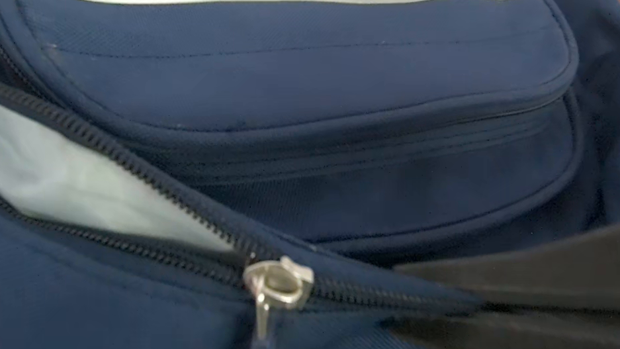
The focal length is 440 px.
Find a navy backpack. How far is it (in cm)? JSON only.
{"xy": [237, 46], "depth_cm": 13.6}
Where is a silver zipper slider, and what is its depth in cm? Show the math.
Location: (280, 283)
Edges: (256, 301), (311, 289)
Apparent size = √((311 - 256)² + (301 - 289)²) = 56 px
True size ≈ 1.2 cm
Depth = focal length · true size / apparent size = 440 · 1.2 / 56 = 9.4 cm
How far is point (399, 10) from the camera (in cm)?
17.0
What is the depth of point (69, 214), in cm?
10.3
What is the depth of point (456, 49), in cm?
17.1
